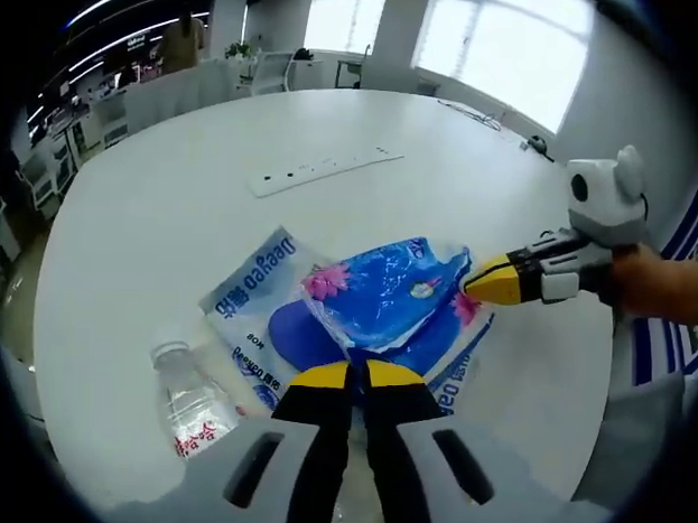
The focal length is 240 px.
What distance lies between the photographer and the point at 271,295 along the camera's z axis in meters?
0.187

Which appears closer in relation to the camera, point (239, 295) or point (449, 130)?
point (239, 295)

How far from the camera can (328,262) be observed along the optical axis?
0.702ft

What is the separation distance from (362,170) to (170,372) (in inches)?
13.98

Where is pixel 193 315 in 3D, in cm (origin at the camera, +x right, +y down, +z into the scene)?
(-13.8, 4.8, 17.2)

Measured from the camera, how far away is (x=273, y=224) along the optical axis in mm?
253

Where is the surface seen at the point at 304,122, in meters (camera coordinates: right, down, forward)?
(-0.106, -0.319, 0.472)

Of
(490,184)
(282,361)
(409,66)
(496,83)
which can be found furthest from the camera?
(409,66)

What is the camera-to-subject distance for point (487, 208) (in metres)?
0.358

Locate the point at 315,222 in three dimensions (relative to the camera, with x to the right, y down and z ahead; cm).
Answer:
(-3.8, -4.5, 26.5)

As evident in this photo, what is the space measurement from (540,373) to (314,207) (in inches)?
13.21

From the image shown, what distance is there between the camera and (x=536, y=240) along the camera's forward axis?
1.094 ft

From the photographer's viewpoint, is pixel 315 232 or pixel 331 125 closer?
pixel 315 232

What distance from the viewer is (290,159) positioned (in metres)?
0.350

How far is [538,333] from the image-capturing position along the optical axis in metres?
0.209

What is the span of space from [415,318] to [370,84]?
1.584m

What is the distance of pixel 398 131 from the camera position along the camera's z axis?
524mm

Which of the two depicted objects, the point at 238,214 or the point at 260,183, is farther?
the point at 260,183

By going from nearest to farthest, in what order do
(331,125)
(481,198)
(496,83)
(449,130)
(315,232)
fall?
(315,232) < (481,198) < (331,125) < (449,130) < (496,83)

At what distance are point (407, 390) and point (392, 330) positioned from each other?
0.051 meters

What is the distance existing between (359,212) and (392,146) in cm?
25.4

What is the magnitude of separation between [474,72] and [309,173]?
8.281 ft

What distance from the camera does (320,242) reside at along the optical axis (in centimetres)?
24.7
